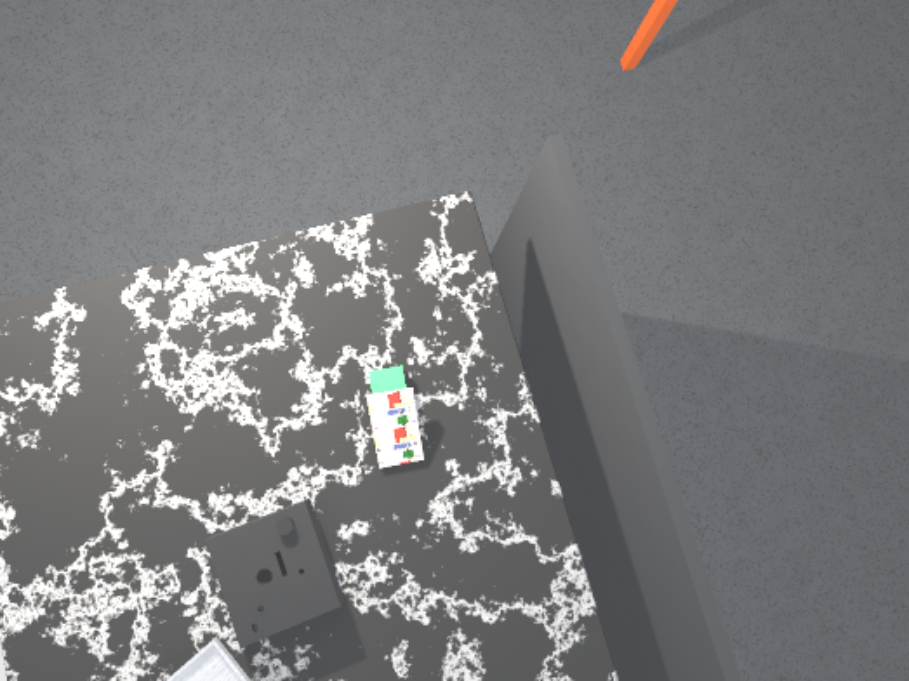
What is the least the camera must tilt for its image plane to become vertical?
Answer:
About 79°.
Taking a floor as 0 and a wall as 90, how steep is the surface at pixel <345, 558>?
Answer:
About 0°.
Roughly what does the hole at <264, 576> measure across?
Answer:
About 0.8 in.
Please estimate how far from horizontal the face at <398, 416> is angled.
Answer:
About 24°.
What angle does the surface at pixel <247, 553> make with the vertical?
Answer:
About 90°.
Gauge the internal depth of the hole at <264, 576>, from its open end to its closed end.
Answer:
About 0.5 in.
